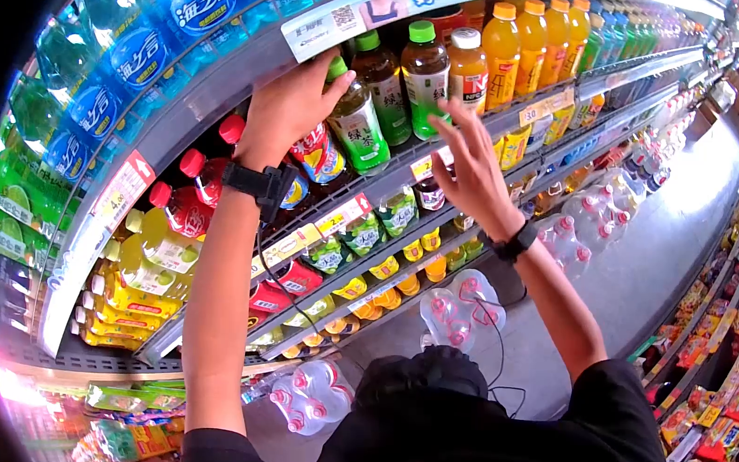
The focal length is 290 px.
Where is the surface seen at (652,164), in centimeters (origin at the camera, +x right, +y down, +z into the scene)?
(192.3, -54.5, 123.2)

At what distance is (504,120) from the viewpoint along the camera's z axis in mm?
458

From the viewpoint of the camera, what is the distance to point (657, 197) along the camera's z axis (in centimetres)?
131.9

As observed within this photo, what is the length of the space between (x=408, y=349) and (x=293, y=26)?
5.092ft

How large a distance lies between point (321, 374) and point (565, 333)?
121.7 centimetres

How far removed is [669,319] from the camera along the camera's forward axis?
2.919 ft

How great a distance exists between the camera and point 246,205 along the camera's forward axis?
242mm

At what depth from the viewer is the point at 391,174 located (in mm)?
466

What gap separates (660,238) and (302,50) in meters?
2.191

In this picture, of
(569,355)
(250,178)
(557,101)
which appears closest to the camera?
(250,178)

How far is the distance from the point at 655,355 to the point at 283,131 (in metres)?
1.754

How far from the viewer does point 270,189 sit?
259mm

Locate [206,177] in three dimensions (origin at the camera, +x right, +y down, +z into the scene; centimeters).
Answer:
(-20.7, -7.0, 31.5)

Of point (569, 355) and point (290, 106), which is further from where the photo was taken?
point (569, 355)

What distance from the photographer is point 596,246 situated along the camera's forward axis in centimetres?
115.4

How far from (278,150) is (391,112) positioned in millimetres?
221

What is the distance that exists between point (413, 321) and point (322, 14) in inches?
53.27

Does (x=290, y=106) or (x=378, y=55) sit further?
(x=378, y=55)

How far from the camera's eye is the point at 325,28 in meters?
0.201

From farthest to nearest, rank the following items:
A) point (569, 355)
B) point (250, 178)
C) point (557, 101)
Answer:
point (557, 101) > point (569, 355) > point (250, 178)

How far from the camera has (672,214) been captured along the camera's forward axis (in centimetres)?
125.9

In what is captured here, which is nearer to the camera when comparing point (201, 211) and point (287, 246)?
point (201, 211)

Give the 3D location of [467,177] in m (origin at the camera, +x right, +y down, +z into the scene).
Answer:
(0.112, -0.064, 0.318)
